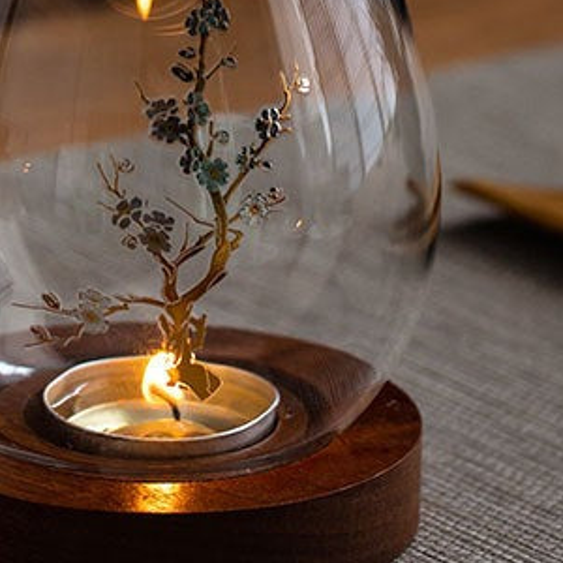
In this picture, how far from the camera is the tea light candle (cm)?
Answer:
61
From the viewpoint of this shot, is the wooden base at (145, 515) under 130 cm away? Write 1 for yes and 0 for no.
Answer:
1
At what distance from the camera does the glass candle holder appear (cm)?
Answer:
59
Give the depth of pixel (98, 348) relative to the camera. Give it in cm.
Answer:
62
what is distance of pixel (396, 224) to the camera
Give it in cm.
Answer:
61
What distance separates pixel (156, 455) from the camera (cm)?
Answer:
60
